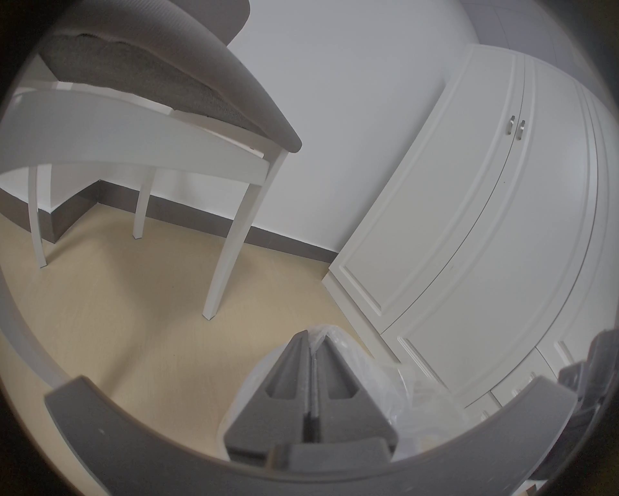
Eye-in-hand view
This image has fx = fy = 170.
more distant: the spot at (242, 259) or the spot at (250, 176): The spot at (242, 259).
more distant: the spot at (166, 177) or the spot at (217, 168): The spot at (166, 177).
more distant: the spot at (180, 185) or the spot at (221, 387): The spot at (180, 185).
the spot at (421, 343) distance from lens: 17.4 inches.
real distance the spot at (166, 177) to the spot at (180, 185): 2.4 inches.
